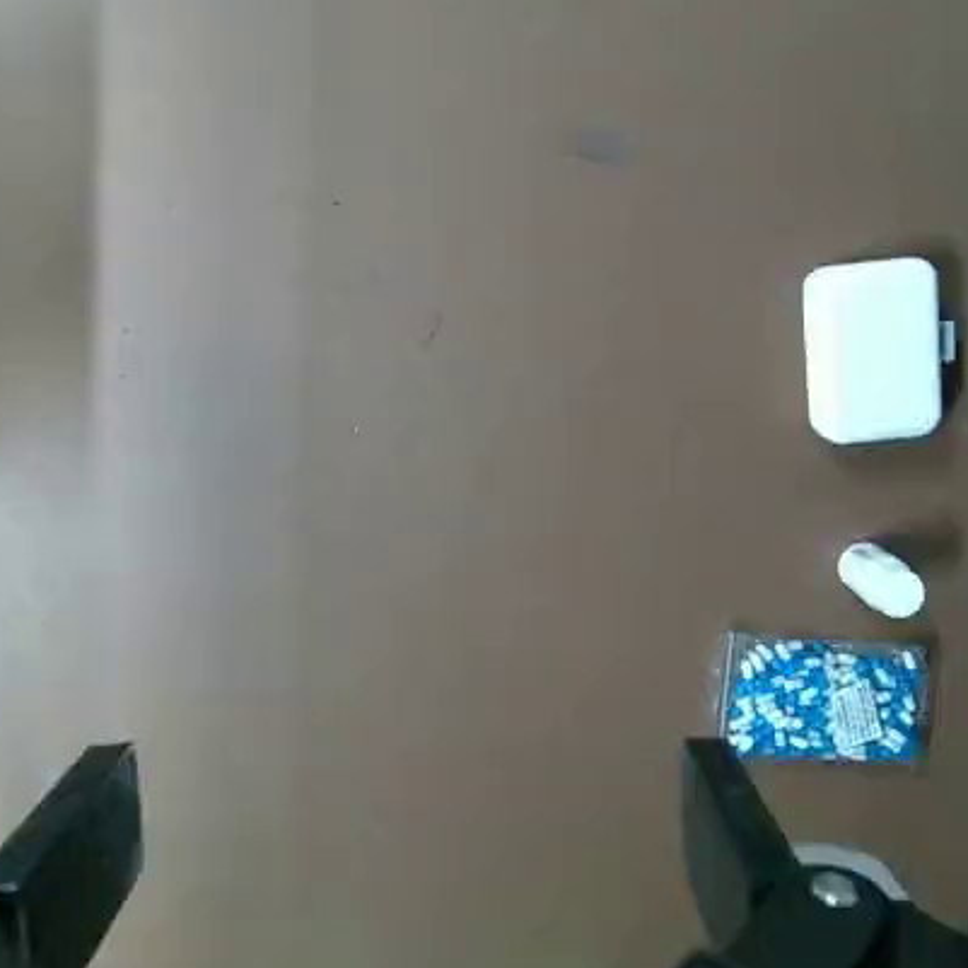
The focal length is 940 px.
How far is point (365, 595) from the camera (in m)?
0.610
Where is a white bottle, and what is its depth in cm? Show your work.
Pixel: (870, 573)
Opposite edges: (844, 550), (917, 609)
Apparent size = √((917 - 844)² + (609 - 550)²) = 94 px
True size ≈ 5.9 cm
Depth = focal length × true size / apparent size = 940 × 5.9 / 94 = 59.0 cm
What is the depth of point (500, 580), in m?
0.609
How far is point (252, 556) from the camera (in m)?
0.606
